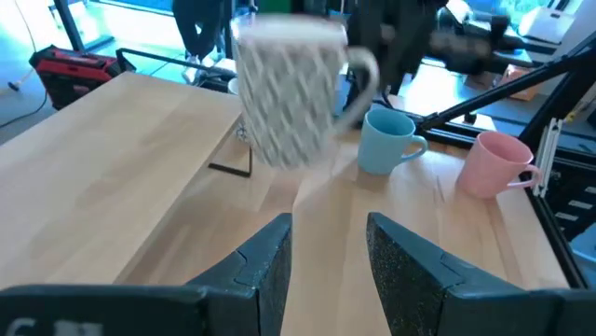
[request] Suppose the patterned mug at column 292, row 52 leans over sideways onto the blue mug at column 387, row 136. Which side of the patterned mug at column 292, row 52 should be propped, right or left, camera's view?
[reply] Right.
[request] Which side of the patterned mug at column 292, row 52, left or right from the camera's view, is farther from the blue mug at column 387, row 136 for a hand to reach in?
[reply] Left.
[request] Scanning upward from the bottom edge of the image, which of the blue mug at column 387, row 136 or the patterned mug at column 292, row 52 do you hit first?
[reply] The blue mug.
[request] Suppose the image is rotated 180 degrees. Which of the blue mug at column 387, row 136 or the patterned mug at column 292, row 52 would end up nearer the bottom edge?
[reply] The patterned mug.
